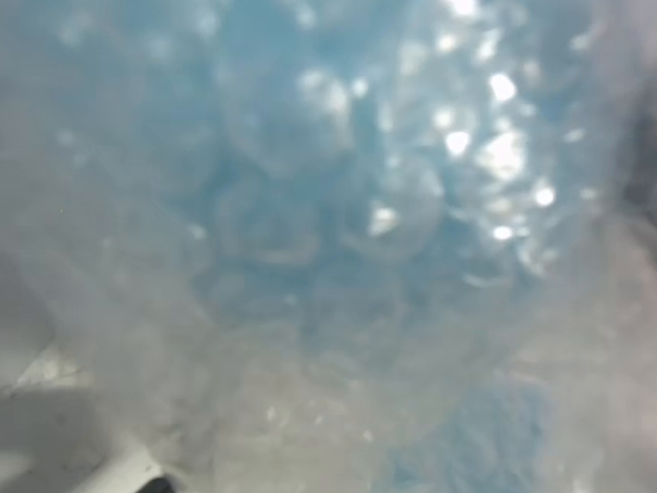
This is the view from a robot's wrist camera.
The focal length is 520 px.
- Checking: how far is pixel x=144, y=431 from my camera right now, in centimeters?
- Approximately 12.1 centimeters.
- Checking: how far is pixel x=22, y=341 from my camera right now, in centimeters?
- Approximately 10.3 centimeters.
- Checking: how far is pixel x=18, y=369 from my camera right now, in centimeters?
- Approximately 10.3 centimeters.
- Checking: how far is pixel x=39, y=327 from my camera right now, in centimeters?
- Approximately 10.4 centimeters.
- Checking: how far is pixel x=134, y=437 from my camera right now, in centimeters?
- Approximately 12.0 centimeters.
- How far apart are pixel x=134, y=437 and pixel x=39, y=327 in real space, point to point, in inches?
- roughly 1.2 inches
